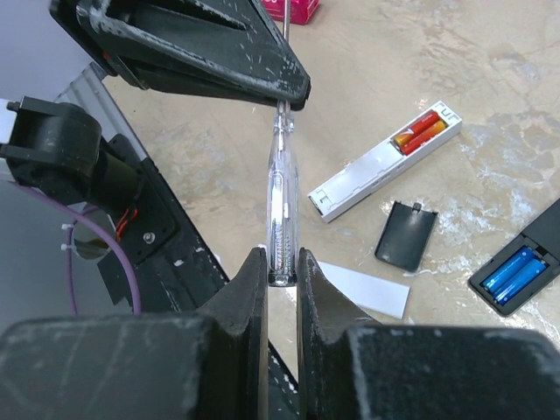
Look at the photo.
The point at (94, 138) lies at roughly 0.346 m from the camera.
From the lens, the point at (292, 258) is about 0.126 m away.
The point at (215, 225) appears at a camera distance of 0.386 m.
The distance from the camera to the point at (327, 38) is 0.414 m.
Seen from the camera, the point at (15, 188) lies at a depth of 0.549 m.
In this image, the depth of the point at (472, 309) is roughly 0.268 m.
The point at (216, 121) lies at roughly 0.437 m from the camera.
